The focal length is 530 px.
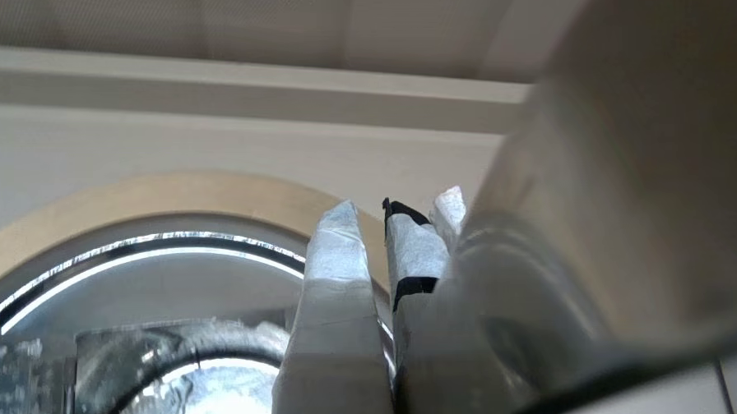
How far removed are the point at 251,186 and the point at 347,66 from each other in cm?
9.3

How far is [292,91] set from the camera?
290 millimetres

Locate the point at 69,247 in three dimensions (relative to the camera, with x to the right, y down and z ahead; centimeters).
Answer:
(-14.1, 1.9, 24.1)

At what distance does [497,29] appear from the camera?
297 mm

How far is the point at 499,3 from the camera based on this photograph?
0.28 metres

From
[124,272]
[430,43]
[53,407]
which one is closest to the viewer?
[53,407]

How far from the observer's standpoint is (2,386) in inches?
7.16

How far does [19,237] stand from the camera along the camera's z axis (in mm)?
237

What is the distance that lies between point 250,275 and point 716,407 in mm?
240

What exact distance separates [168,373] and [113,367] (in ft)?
0.08

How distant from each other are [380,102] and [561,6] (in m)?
0.10

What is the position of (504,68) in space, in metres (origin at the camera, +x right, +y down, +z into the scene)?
(0.079, -0.080, 0.321)

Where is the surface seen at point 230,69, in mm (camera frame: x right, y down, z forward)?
(-74, -73, 286)

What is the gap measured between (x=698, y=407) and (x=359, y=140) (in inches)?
8.74

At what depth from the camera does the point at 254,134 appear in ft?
0.99

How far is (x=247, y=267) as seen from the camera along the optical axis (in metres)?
0.26

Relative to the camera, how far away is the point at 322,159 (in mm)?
300

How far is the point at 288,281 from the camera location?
0.847 ft

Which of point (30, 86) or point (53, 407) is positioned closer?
point (53, 407)

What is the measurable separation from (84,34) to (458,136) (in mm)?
215

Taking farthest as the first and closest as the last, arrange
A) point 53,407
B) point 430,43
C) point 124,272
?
point 430,43, point 124,272, point 53,407
